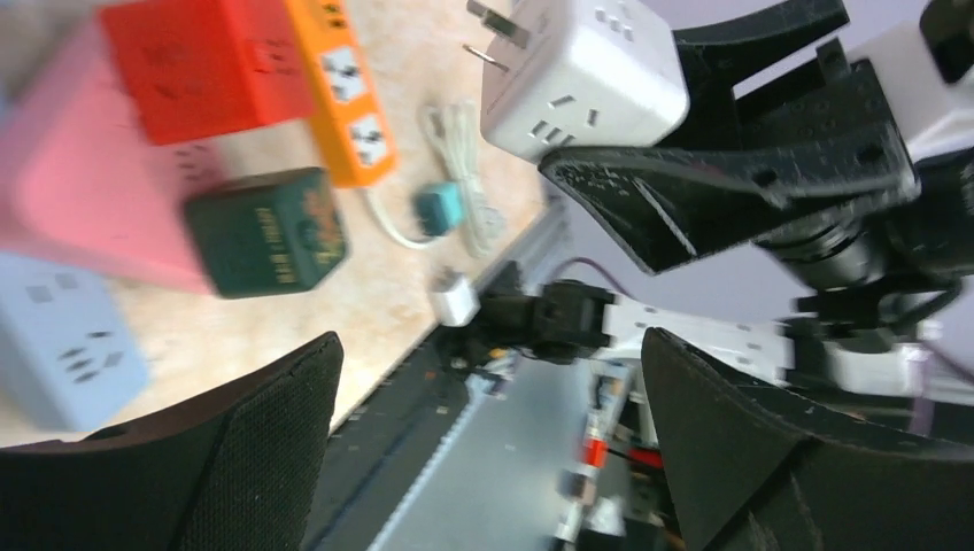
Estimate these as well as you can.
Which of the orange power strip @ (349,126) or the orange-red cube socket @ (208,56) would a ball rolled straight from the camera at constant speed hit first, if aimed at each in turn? the orange-red cube socket
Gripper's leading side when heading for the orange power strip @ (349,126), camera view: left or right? left
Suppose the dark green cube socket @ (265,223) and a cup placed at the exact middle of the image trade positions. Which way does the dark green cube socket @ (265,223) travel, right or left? right
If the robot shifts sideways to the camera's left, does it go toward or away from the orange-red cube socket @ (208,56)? toward
